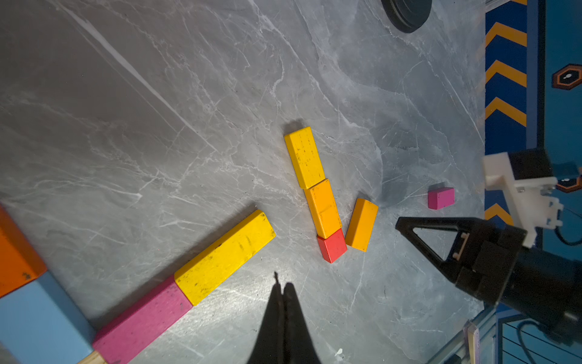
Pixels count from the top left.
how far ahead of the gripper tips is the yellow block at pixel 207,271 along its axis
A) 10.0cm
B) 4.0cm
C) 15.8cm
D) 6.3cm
D
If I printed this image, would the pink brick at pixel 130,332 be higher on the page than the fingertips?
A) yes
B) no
B
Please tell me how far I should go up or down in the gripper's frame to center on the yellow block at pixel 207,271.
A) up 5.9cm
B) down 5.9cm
B
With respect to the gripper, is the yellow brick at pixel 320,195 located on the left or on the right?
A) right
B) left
A
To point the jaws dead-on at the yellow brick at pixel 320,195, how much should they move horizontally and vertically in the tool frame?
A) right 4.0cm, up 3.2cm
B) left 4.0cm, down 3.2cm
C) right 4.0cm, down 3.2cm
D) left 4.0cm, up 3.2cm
C
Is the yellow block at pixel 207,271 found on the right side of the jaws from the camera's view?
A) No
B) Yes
A
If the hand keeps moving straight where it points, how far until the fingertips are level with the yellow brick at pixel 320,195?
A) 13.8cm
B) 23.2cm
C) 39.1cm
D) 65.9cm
A
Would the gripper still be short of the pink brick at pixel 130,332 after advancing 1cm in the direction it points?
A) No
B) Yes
B
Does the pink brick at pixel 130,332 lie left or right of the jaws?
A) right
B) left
B
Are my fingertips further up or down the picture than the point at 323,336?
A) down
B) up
B
